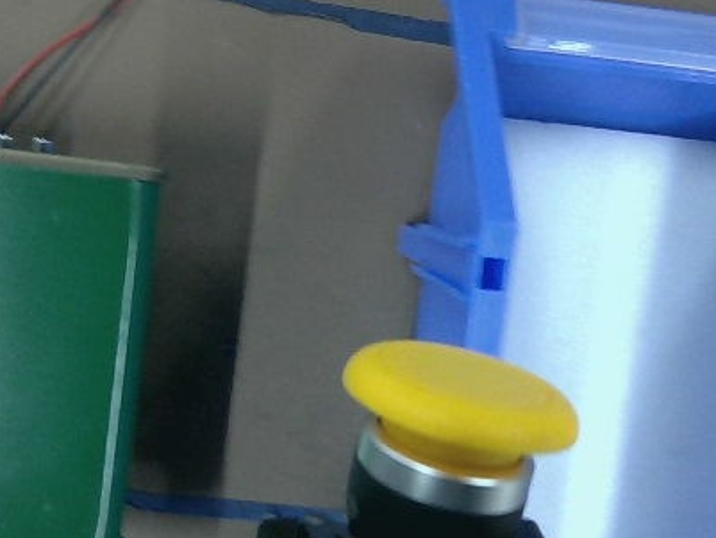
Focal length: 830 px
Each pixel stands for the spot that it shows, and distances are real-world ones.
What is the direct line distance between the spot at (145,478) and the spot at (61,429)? about 84 millimetres
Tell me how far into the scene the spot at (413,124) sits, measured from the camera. about 389 millimetres
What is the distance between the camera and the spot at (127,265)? about 315 millimetres
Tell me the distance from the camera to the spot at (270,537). about 149 millimetres
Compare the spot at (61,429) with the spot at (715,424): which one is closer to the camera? the spot at (61,429)
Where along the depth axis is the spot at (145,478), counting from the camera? about 392 millimetres
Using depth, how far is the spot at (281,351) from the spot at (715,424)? about 207 millimetres
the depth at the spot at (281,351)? about 394 millimetres
